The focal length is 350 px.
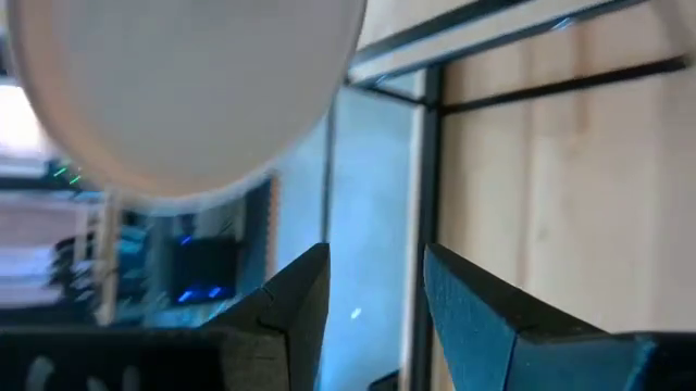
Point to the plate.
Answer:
(186,88)

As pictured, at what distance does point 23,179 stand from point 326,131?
8.873 feet

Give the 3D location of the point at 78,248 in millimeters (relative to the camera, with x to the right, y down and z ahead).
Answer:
(-2236, 411, 2871)

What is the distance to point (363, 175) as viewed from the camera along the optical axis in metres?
1.765

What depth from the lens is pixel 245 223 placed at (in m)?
2.776

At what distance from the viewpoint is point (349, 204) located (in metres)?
1.835

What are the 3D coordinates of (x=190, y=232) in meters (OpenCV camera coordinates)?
(-1.273, 0.277, 2.804)

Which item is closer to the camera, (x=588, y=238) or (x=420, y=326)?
(x=588, y=238)

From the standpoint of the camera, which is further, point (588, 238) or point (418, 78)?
point (418, 78)

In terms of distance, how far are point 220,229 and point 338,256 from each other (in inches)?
57.03

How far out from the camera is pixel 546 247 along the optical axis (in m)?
0.310

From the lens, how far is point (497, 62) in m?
0.355

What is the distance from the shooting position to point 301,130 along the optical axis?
0.617 feet

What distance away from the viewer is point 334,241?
191.5 centimetres

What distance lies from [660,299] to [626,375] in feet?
0.951

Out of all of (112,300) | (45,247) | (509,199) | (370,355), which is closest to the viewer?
(509,199)

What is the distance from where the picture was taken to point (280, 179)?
7.885ft

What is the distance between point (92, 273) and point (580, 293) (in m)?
3.222
